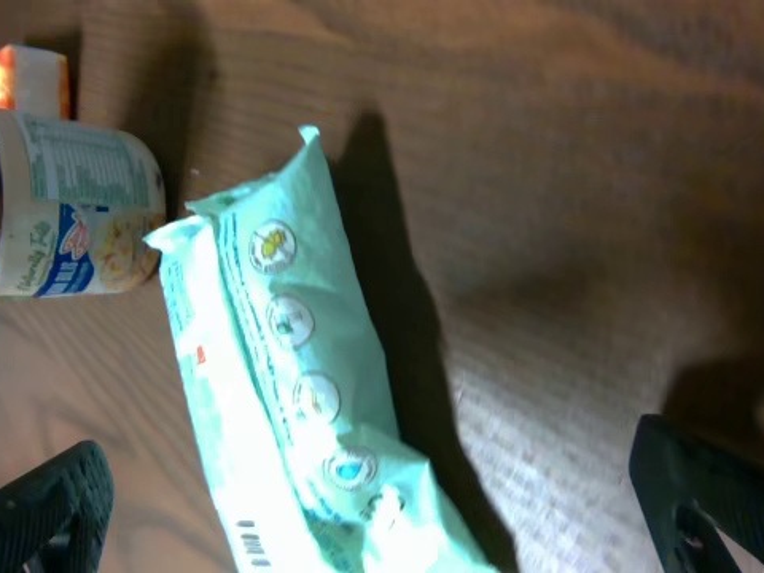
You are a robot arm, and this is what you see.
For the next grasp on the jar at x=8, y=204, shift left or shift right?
Left
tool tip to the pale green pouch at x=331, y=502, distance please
31 mm
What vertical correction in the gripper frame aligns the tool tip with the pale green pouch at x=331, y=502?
Down: 25 mm
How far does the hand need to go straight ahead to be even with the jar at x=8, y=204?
79 mm
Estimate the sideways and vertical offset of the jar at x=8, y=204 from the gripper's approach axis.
Left: 106 mm; up: 28 mm
